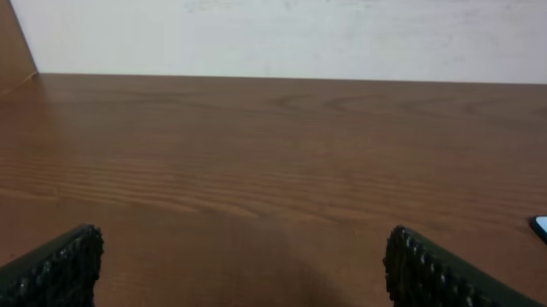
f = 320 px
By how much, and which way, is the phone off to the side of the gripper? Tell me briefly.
Estimate: 27.4 centimetres right.
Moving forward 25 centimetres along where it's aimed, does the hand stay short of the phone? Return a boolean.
False
